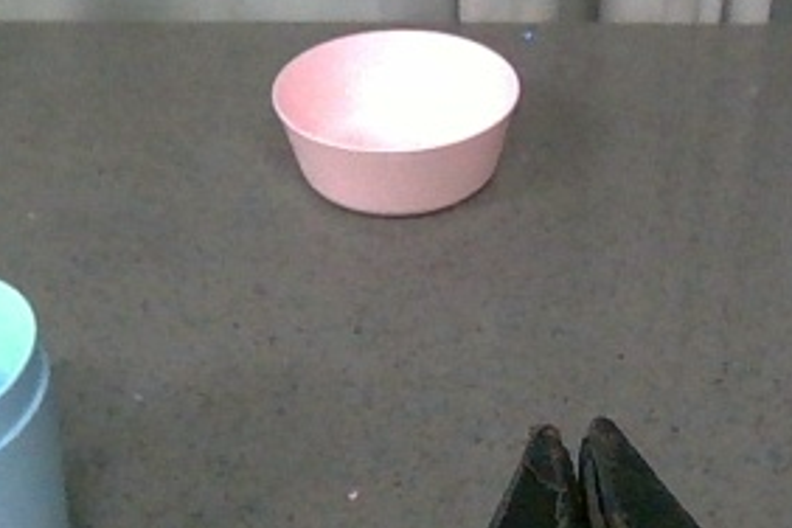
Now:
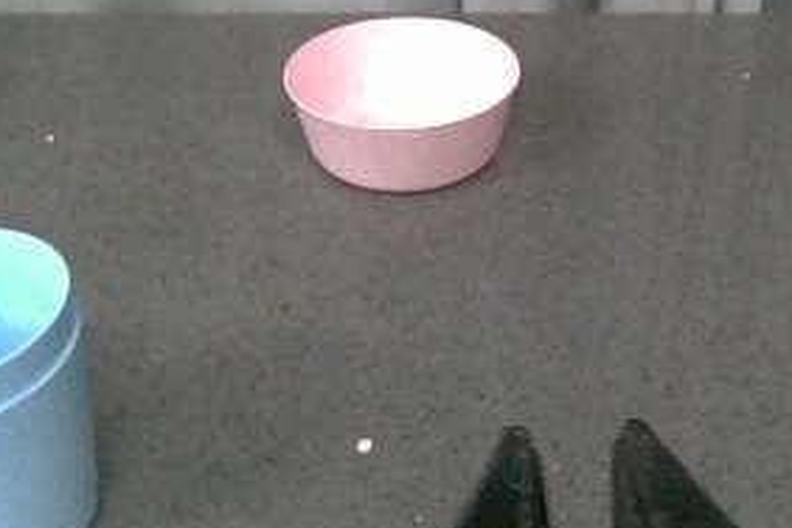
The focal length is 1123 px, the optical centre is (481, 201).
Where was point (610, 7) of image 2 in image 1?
[612, 16]
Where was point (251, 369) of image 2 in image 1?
[235, 408]
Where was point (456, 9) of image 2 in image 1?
[453, 18]
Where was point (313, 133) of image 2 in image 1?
[302, 153]
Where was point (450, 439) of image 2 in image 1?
[445, 487]
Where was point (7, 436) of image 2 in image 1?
out of view
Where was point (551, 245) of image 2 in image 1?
[552, 274]
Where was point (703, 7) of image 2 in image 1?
[708, 16]
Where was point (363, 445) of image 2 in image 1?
[353, 493]
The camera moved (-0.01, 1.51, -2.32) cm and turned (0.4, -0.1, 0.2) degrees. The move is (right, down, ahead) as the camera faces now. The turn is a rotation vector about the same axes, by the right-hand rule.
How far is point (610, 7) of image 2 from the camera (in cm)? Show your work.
Match in image 1: (612, 16)
Lens distortion: small
Without the rotation = (612, 16) rotated by (-0.4, 0.1, -0.2) degrees = (613, 24)
Shift in y = 24 - 7 = 17 px
Pixels from centre = 24 - 201 = -177 px
Depth = (focal length · move down - pixels from centre · move ahead) / shift = (1123 · 1.51 - (-177) · (-2.32)) / 17 = (1695.73 - 410.64) / 17 = 1285.09 / 17 = 75.6 cm
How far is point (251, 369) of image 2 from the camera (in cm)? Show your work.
Match in image 1: (235, 408)
Lens distortion: small
Without the rotation = (235, 408) rotated by (-0.4, 0.1, -0.2) degrees = (237, 417)
Shift in y = 417 - 369 = 48 px
Pixels from centre = 417 - 201 = 216 px
Depth = (focal length · move down - pixels from centre · move ahead) / shift = (1123 · 1.51 - 216 · (-2.32)) / 48 = (1695.73 - (-501.12)) / 48 = 2196.85 / 48 = 45.8 cm
